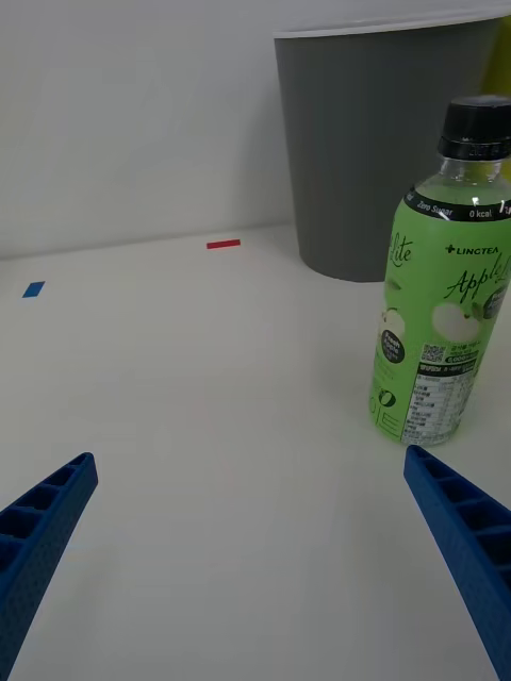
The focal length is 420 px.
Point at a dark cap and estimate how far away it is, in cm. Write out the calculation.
Position in the image: (483, 126)
Edge pixels: (474, 96), (474, 160)
Apparent size = 160 - 96 = 64 px
Physical size ≈ 2.9 cm
Distance from the camera = focal length * physical size / apparent size = 420 * 2.9 / 64 = 19.0 cm
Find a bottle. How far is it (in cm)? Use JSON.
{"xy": [449, 263], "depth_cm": 19.9}
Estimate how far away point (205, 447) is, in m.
0.30
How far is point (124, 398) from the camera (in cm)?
34.5
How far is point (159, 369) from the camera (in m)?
0.37
